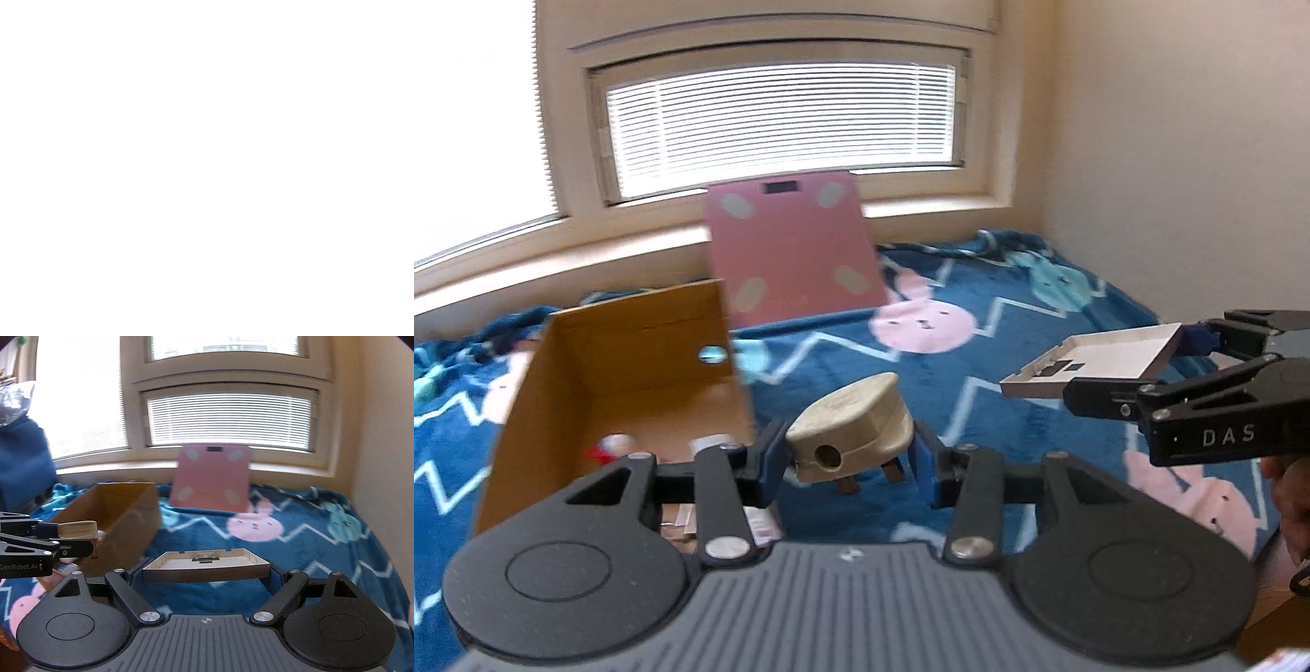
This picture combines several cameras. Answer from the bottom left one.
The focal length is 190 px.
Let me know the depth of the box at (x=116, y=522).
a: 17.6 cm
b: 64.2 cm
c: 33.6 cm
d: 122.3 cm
c
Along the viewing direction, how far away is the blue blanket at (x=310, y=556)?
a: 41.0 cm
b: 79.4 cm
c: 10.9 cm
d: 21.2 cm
a
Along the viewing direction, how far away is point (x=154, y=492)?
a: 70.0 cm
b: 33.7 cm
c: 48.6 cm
c
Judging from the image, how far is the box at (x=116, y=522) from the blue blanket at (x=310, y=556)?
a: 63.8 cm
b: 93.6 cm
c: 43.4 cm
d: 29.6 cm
c
